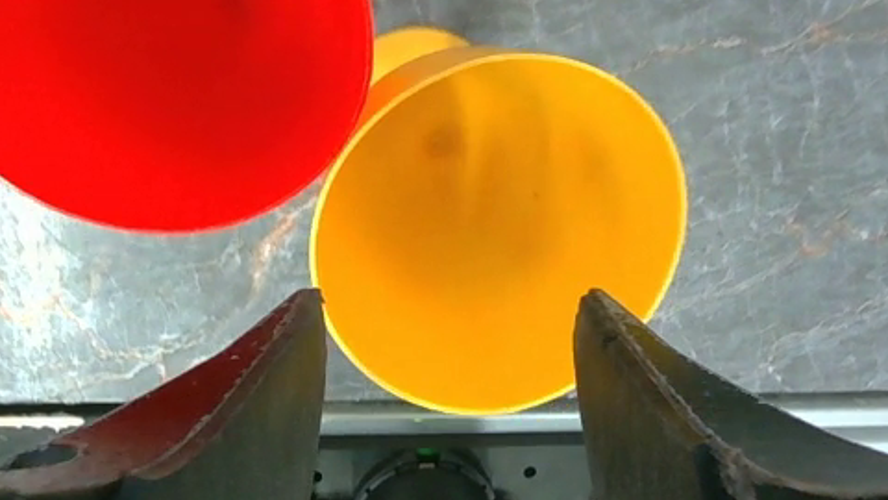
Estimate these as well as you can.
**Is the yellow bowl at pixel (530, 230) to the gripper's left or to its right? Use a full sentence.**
Horizontally, the yellow bowl at pixel (530, 230) is offset from the gripper to the right.

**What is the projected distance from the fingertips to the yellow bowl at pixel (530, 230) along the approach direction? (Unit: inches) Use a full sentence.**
The gripper's remaining advance to be level with the yellow bowl at pixel (530, 230) is 2.6 inches.

